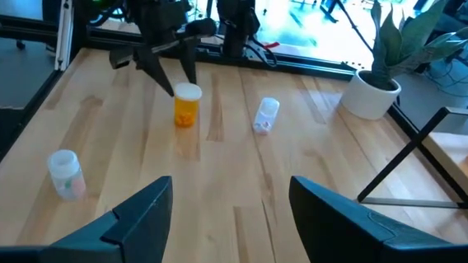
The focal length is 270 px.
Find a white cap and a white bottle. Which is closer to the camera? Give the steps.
White cap: pixel (187, 90), depth ≈ 43.7 cm
White bottle: pixel (63, 162), depth ≈ 30.5 cm
Compare the depths: 30.5 < 43.7
Answer: white bottle
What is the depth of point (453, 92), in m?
2.81
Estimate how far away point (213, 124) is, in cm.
49.2
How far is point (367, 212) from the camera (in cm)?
7.5
